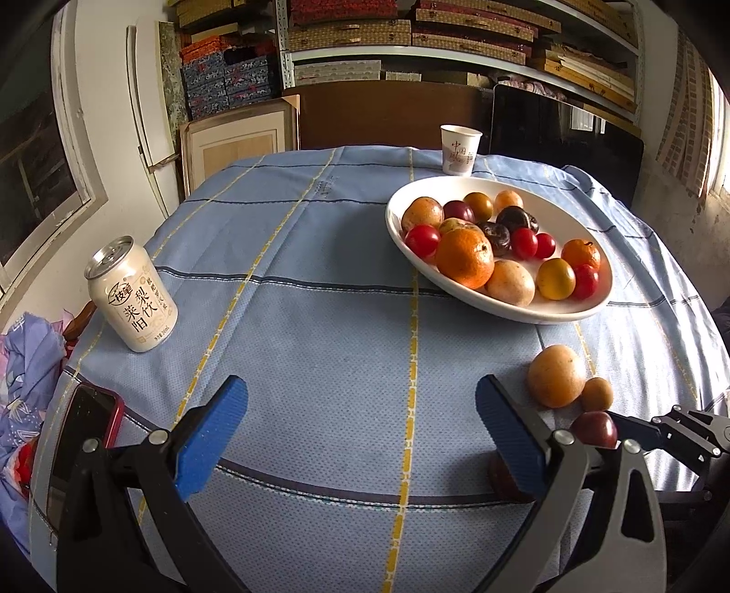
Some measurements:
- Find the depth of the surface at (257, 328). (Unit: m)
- About 0.217m.
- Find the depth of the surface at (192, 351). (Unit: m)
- About 0.200m.
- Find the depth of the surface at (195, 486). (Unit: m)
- About 0.060m.
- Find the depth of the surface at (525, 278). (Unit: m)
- About 0.194m.
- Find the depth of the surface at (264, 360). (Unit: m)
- About 0.196m.
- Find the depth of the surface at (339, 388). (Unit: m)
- About 0.179m.
